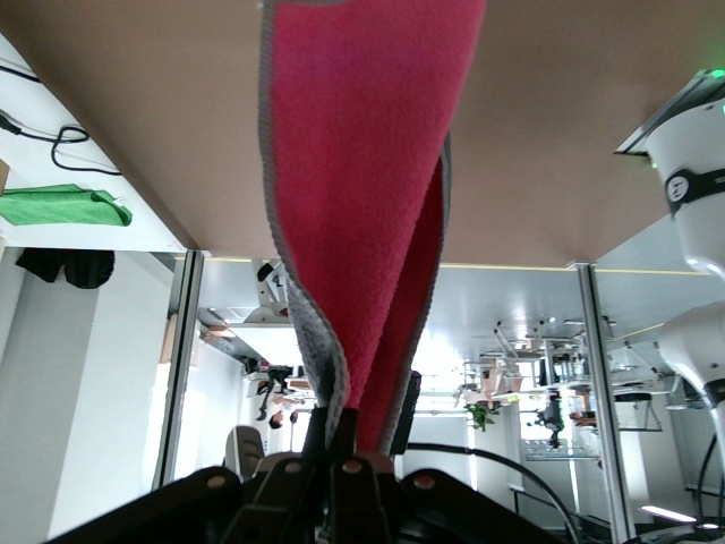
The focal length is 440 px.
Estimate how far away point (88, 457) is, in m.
2.336
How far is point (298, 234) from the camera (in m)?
0.167
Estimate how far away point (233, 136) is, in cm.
75.8
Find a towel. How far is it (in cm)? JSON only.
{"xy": [360, 76], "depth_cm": 16.9}
